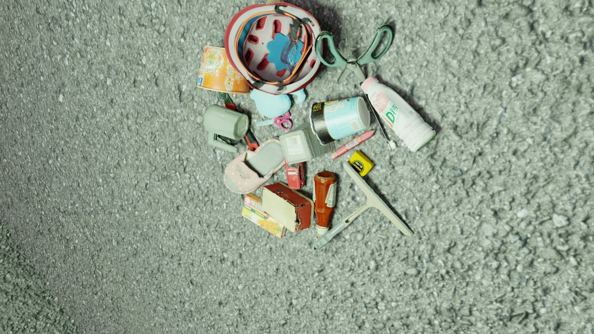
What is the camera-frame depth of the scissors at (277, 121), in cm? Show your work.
Opposite edges: (256, 125), (290, 114)
True size across the line of sight: about 10.3 cm
Size in pixels = sqrt((290 - 256)^2 + (125 - 114)^2) = 36 px
Focal length: about 430 px
Depth = focal length * true size / size in pixels = 430 * 10.3 / 36 = 123.0 cm
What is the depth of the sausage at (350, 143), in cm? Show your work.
Opposite edges: (330, 156), (375, 130)
True size across the line of sight: about 13.1 cm
Size in pixels = sqrt((375 - 330)^2 + (156 - 130)^2) = 52 px
Depth = focal length * true size / size in pixels = 430 * 13.1 / 52 = 108.3 cm
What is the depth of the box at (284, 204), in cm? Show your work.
Opposite edges: (262, 192), (312, 222)
True size across the line of sight: about 16.3 cm
Size in pixels = sqrt((312 - 262)^2 + (222 - 192)^2) = 58 px
Depth = focal length * true size / size in pixels = 430 * 16.3 / 58 = 120.8 cm
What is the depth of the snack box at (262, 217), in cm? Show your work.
Opposite edges: (242, 203), (286, 229)
True size across the line of sight: about 15.4 cm
Size in pixels = sqrt((286 - 242)^2 + (229 - 203)^2) = 51 px
Depth = focal length * true size / size in pixels = 430 * 15.4 / 51 = 129.8 cm
